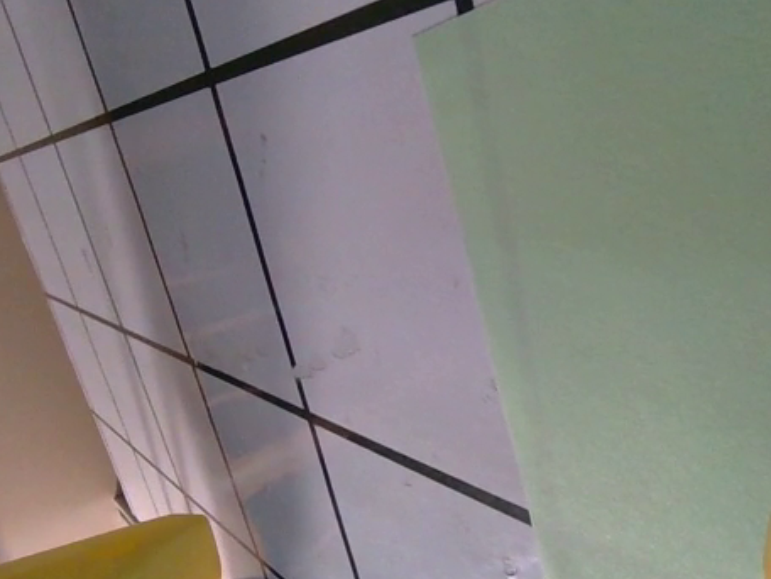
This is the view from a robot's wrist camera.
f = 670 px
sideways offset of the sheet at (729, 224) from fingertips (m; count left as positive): -0.03
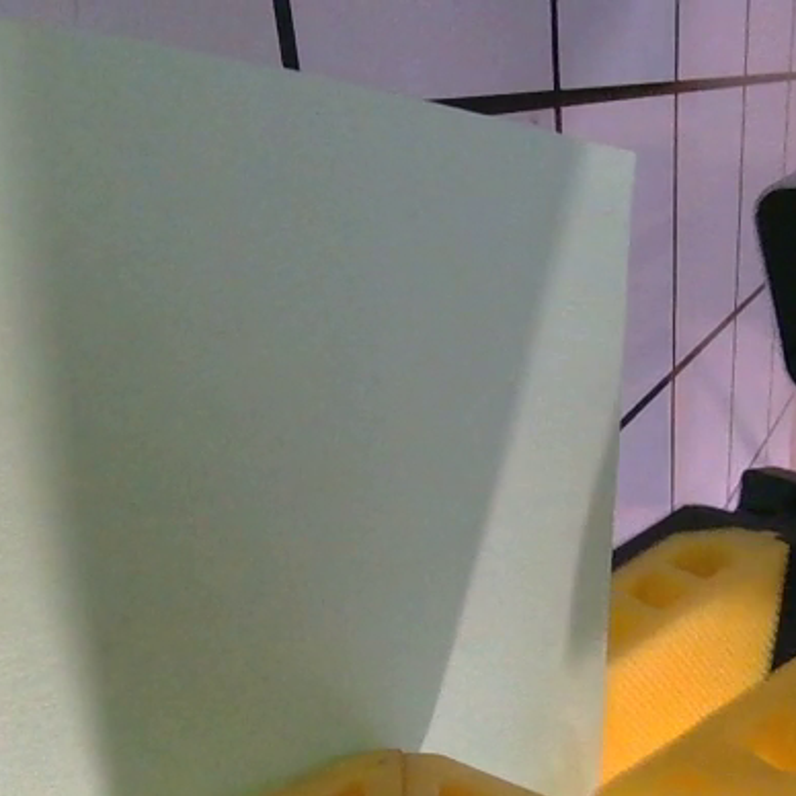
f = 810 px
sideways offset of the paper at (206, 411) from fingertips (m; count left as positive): 0.02
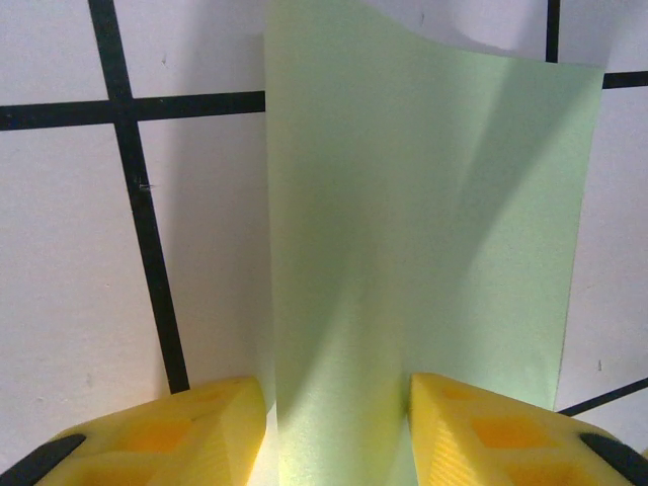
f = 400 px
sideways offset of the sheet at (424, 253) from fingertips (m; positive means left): -0.02
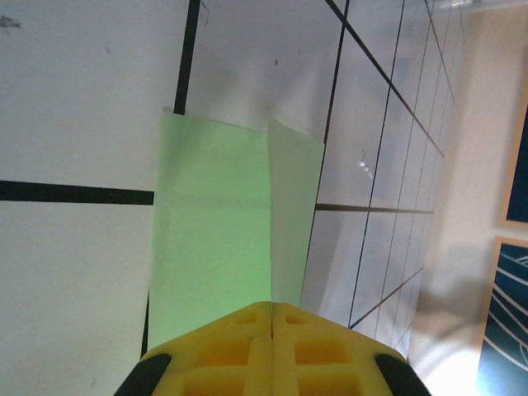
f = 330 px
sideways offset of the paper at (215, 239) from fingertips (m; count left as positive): 0.02
